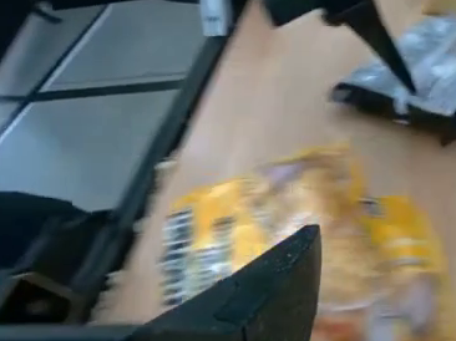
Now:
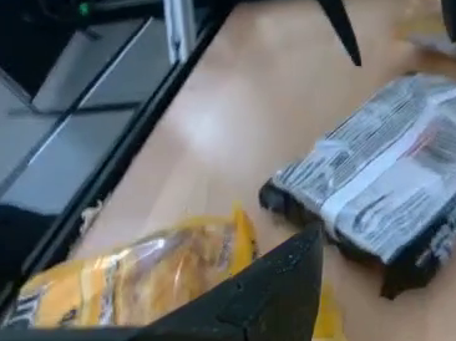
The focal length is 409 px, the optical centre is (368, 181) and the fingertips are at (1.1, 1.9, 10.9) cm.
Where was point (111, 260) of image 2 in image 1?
[242, 182]
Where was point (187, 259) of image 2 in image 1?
[323, 174]
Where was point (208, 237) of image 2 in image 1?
[330, 159]
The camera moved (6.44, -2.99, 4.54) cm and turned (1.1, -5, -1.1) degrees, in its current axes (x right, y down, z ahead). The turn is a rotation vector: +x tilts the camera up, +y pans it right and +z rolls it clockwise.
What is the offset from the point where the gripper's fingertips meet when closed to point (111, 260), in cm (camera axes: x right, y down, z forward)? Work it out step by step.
Match in image 1: (242, 182)
Lens distortion: small
Corrected for the turn = (242, 182) rotated by (-1.1, 5, 1.1) degrees = (280, 188)
Disparity in x = 280 - 111 = 169 px
Pixels from centre = 280 - 368 = -88 px
Depth = (focal length * move right - pixels from centre * move ahead) / disparity = (409 * 6.44 - (-88) * 4.54) / 169 = (2633.96 - (-399.52)) / 169 = 3033.48 / 169 = 17.9 cm
Right of the camera ≈ -11.4 cm
Down from the camera ≈ 3.5 cm
From the fingertips = (right, down, depth) - fingertips = (-11.4, 3.5, 17.9) - (1.1, 1.9, 10.9) = (-12.5, 1.6, 7.0) cm
Would the fingertips close on that exact spot? no
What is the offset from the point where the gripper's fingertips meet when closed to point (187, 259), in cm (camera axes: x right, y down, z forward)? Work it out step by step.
Match in image 1: (323, 174)
Lens distortion: small
Corrected for the turn = (323, 174) rotated by (-1.1, 5, 1.1) degrees = (359, 181)
Disparity in x = 359 - 187 = 172 px
Pixels from centre = 359 - 368 = -9 px
Depth = (focal length * move right - pixels from centre * move ahead) / disparity = (409 * 6.44 - (-9) * 4.54) / 172 = (2633.96 - (-40.86)) / 172 = 2674.82 / 172 = 15.6 cm
Right of the camera = (x - centre x) * depth / focal length = (187 - 368) * 15.6 / 409 = -6.9 cm
Down from the camera = (y - centre y) * depth / focal length = (259 - 181) * 15.6 / 409 = 3.0 cm
From the fingertips = (right, down, depth) - fingertips = (-6.9, 3.0, 15.6) - (1.1, 1.9, 10.9) = (-8.0, 1.1, 4.7) cm
Would the fingertips close on that exact spot? no
